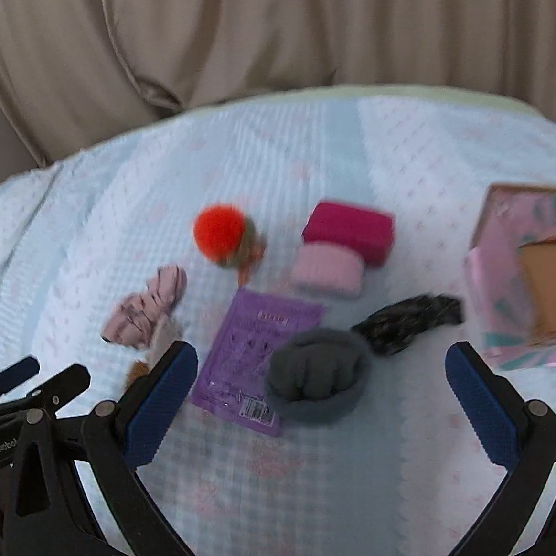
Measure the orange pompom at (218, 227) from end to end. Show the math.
Physical span ≈ 6.8 cm
Opposite edges: (207, 258), (227, 205)
Span in the image = √((227 - 207)² + (258 - 205)²) = 57 px
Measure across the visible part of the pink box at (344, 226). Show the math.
Physical span ≈ 10.0 cm
Opposite edges: (311, 215), (392, 244)
Span in the image = √((392 - 311)² + (244 - 215)²) = 86 px
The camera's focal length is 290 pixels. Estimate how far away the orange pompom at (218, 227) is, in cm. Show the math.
Depth = focal length · physical span / span in the image = 290 · 6.8 / 57 = 34.6 cm
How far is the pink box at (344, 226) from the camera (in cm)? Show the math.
Depth = focal length · physical span / span in the image = 290 · 10.0 / 86 = 33.7 cm
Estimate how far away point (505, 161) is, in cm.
42.2
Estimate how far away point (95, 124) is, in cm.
67.0
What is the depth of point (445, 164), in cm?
42.8
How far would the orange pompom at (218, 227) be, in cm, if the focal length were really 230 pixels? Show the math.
Depth = focal length · physical span / span in the image = 230 · 6.8 / 57 = 27.4 cm
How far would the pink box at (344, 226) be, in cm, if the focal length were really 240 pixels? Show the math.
Depth = focal length · physical span / span in the image = 240 · 10.0 / 86 = 27.9 cm
